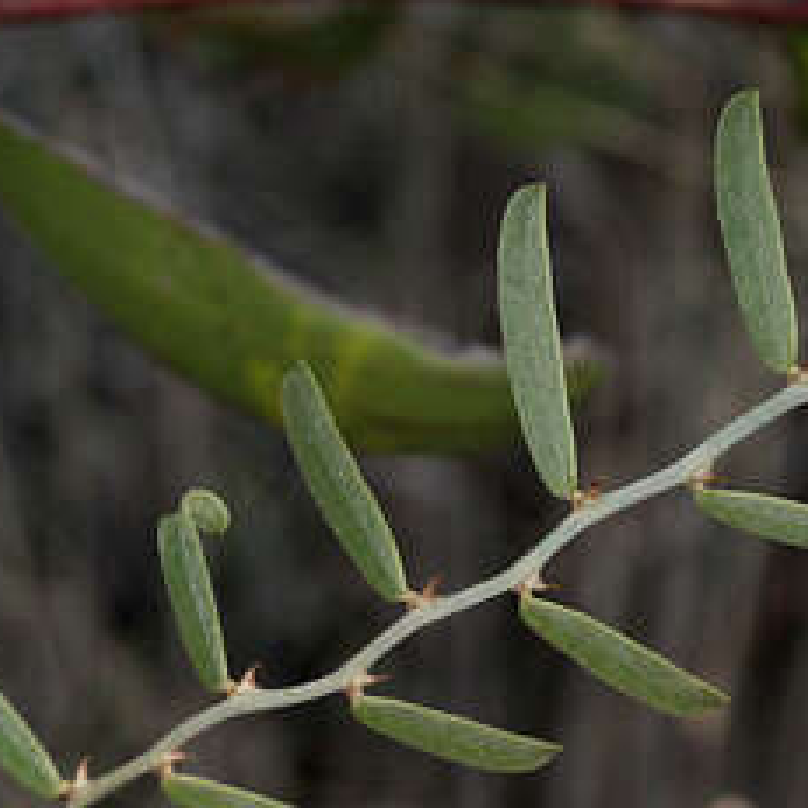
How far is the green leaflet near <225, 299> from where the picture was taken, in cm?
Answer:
19.5 cm
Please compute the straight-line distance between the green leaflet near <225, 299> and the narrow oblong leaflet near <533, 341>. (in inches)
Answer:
1.6 in
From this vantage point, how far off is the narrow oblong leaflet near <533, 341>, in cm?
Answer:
16.0 cm
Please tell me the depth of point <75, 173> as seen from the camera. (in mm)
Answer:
196 mm
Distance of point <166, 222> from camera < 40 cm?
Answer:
yes
